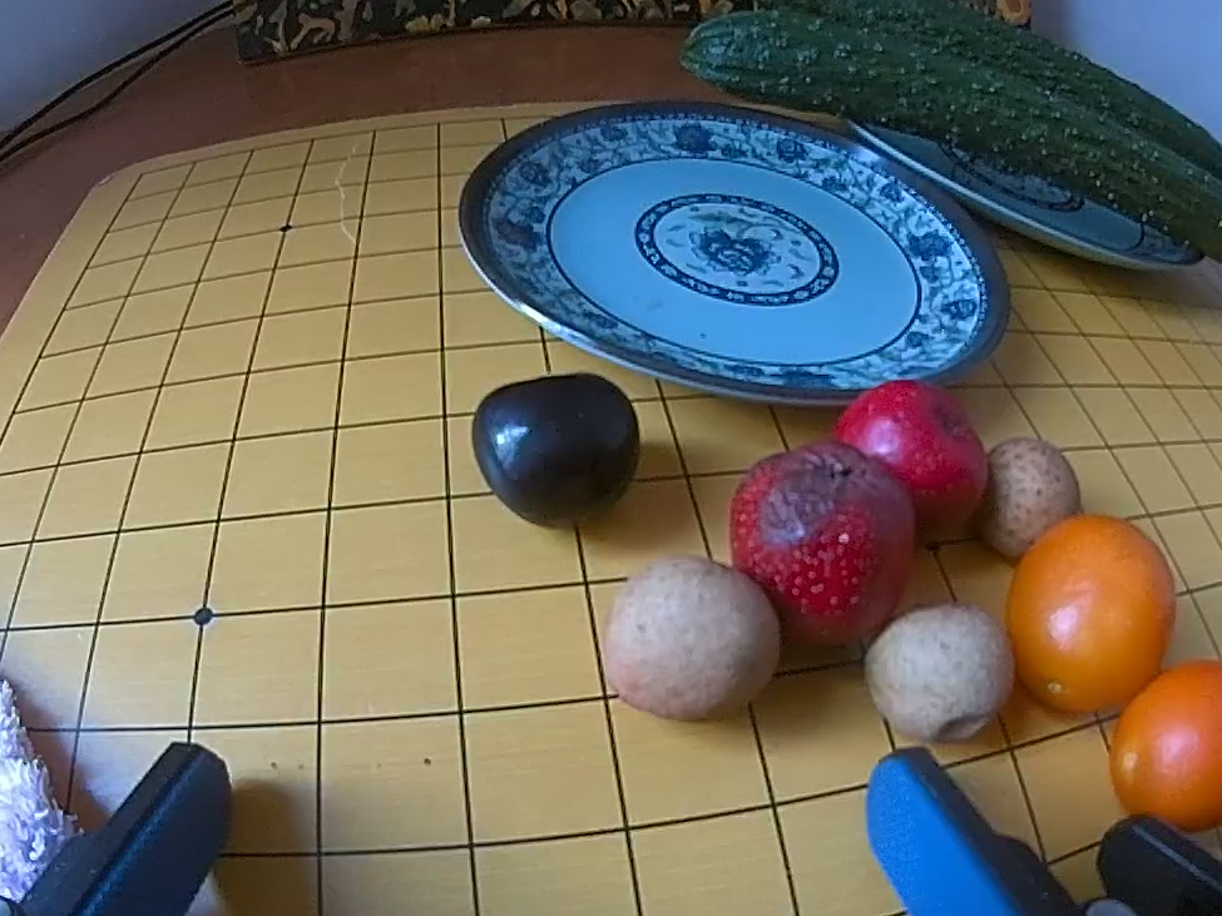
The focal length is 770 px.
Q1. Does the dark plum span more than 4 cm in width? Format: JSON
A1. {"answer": false}

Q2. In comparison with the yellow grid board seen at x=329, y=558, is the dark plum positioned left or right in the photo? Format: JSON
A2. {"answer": "right"}

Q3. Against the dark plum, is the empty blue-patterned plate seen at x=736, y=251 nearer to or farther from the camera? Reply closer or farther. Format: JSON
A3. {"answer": "farther"}

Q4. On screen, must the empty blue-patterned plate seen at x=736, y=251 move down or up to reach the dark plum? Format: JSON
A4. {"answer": "down"}

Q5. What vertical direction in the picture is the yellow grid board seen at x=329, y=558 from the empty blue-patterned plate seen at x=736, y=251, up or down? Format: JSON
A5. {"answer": "down"}

